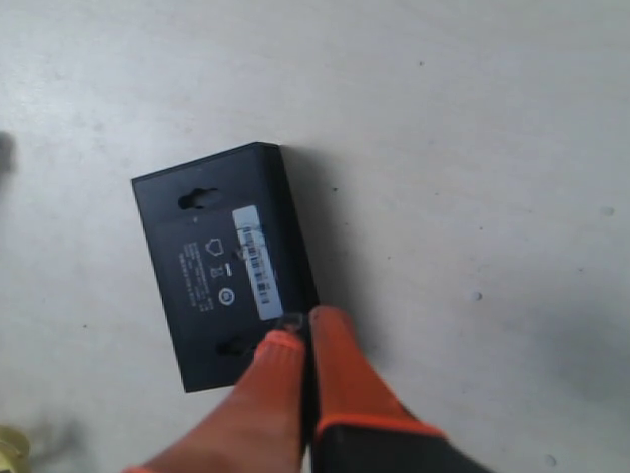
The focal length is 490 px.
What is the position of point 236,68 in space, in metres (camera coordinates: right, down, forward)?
(-0.031, -0.066, 0.191)

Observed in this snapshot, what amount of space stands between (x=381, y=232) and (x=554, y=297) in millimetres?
63

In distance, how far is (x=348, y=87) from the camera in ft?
0.595

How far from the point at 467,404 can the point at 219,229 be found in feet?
0.363

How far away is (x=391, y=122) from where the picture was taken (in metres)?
0.179

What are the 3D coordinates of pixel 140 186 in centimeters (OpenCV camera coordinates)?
(-6.4, -1.8, 18.1)

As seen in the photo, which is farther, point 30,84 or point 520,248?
point 30,84

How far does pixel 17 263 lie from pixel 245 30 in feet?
0.491

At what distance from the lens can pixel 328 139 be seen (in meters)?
0.185

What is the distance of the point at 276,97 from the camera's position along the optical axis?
0.189 meters

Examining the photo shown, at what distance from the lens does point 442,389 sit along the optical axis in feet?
0.615

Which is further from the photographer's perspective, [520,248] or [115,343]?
[115,343]

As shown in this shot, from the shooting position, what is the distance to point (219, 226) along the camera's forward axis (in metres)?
0.175

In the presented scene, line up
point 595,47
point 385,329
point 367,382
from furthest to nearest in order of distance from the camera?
point 385,329 → point 595,47 → point 367,382

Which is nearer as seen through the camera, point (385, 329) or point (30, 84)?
point (385, 329)

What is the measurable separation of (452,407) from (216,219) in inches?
4.36

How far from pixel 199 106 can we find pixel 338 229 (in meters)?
0.075

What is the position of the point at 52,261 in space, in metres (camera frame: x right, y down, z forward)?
(-0.119, 0.011, 0.225)

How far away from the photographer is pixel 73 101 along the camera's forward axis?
0.212 metres

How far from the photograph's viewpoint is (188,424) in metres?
0.218

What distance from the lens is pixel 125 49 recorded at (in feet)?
0.667

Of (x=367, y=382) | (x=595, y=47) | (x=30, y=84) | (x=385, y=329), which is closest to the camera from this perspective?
(x=367, y=382)

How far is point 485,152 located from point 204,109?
4.29 inches
